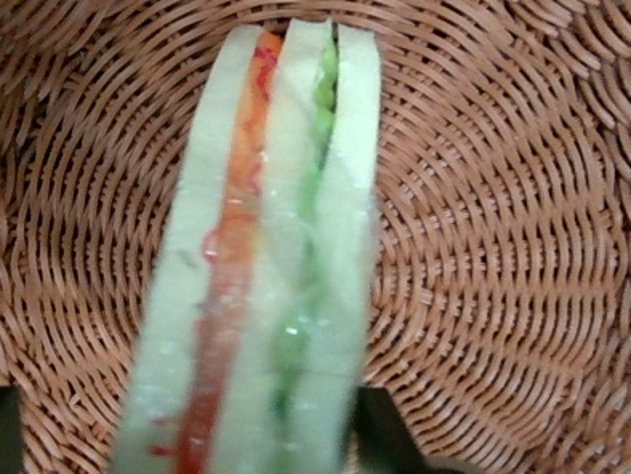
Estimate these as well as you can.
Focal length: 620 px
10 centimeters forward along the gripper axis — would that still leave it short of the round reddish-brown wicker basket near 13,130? no
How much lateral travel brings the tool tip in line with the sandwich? right: 1.7 centimeters
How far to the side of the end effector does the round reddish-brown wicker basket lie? left: 6.7 centimeters
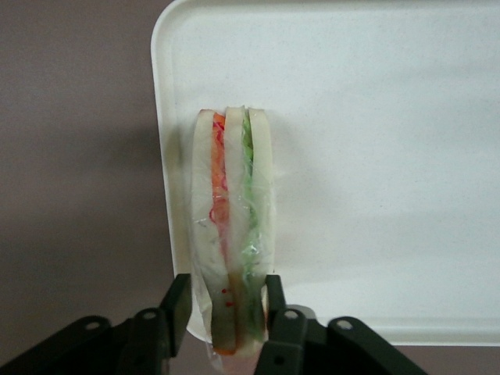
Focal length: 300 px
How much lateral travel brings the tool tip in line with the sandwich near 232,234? right: 0.2 centimeters
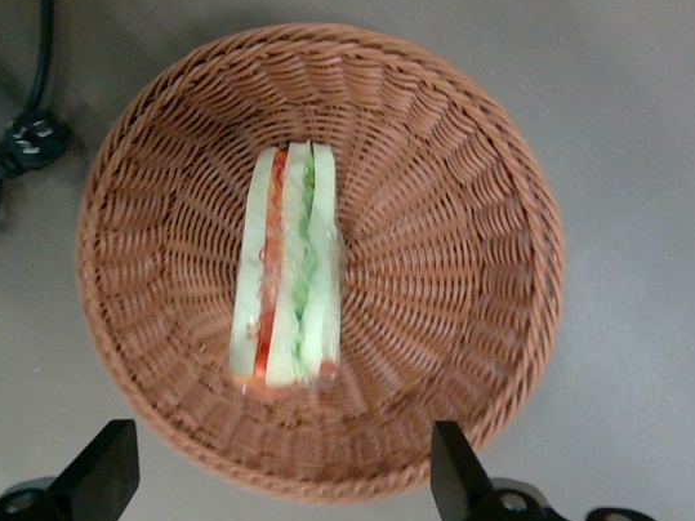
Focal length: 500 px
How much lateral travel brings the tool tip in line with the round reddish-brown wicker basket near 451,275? right: 9.6 centimeters
